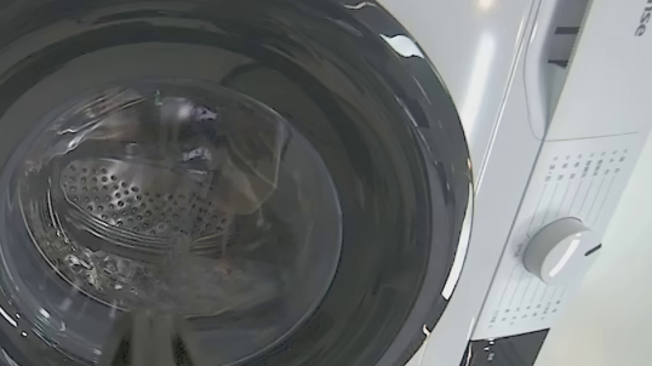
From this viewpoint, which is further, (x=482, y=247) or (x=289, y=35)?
(x=482, y=247)

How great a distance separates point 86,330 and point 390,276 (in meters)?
0.28

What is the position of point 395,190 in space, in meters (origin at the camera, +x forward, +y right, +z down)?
(0.458, 0.047, 0.007)

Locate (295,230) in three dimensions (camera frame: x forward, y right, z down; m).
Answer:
(0.506, -0.026, 0.040)

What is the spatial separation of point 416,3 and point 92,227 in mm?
302

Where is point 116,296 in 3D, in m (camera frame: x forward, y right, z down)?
(0.524, -0.192, 0.106)

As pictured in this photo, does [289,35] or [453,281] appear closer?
[289,35]

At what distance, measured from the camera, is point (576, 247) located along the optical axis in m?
0.54

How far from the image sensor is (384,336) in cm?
52.9

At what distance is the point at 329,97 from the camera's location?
41.8cm

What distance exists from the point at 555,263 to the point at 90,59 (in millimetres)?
399

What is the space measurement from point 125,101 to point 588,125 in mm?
334

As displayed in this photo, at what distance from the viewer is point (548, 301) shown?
1.869ft

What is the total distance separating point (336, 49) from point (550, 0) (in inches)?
5.70

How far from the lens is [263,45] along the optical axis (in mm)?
394

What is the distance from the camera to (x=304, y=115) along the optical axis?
1.418 feet

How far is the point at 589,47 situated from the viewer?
0.46 metres

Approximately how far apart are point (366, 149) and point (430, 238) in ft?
0.29

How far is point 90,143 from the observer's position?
1.450 ft

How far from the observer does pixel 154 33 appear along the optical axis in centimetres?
37.7
